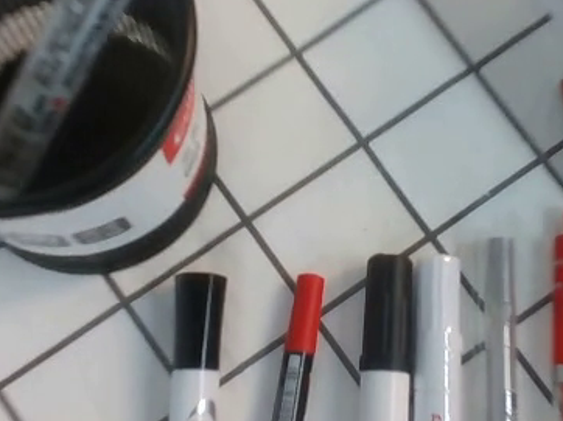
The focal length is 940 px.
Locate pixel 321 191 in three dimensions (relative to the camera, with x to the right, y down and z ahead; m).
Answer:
(0.013, -0.006, 0.318)

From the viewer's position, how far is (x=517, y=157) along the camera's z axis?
0.32 meters

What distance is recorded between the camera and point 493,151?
1.047ft

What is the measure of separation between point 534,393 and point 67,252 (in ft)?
0.50

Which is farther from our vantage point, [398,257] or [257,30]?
[257,30]

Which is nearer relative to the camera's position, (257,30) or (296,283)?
(296,283)

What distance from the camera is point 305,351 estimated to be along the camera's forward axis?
298 millimetres

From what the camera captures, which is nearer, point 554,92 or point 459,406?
point 459,406

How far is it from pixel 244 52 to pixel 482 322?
124mm

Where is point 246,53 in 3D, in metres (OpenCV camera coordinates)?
(-0.012, -0.055, 0.330)

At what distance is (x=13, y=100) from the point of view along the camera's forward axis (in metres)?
0.26

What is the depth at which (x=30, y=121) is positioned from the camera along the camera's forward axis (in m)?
0.27

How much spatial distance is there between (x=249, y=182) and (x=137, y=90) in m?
0.05

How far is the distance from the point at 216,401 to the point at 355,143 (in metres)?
0.10

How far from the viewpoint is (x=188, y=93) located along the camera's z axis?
25.0cm

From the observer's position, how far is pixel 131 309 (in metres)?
0.31

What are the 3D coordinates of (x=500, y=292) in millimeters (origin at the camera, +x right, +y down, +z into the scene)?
(71, 27, 302)

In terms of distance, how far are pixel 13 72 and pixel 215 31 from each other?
70 mm

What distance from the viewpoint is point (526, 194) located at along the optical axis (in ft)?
1.03

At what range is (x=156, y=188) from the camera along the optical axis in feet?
0.85

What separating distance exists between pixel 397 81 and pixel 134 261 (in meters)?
0.11
